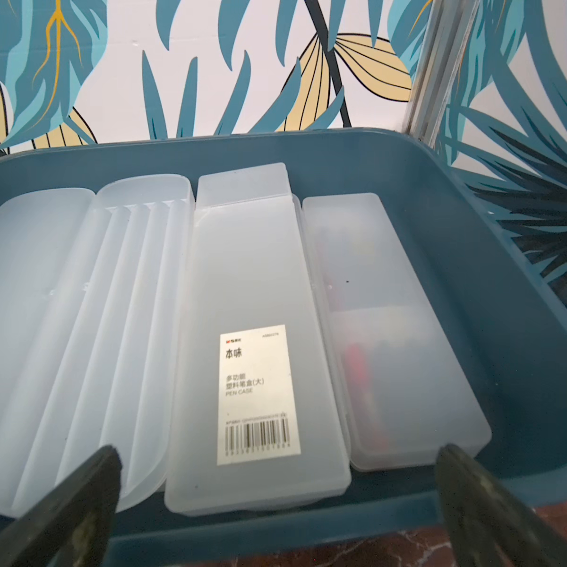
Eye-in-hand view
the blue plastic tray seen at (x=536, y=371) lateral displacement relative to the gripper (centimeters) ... right 12
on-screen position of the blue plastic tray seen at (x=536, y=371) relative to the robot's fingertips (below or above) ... above
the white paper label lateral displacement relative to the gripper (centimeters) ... left 1
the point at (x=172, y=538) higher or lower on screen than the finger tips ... lower
